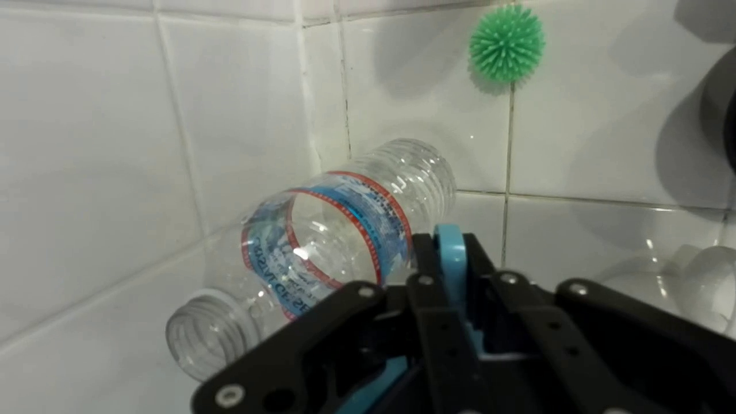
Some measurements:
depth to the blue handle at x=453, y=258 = 15.1 cm
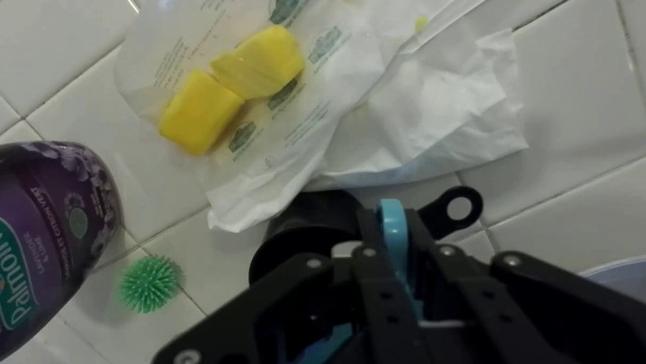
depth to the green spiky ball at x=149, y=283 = 27.4 cm
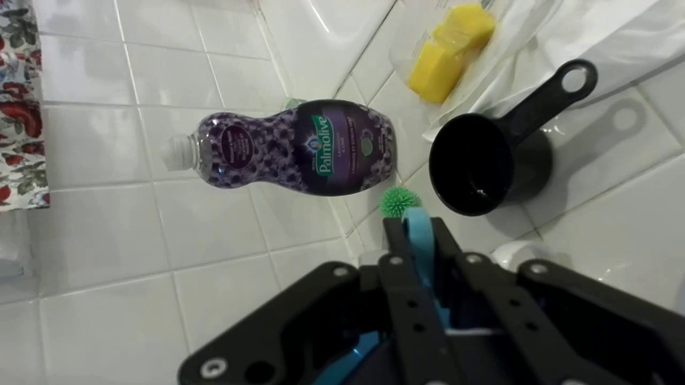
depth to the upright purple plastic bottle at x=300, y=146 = 37.6 cm
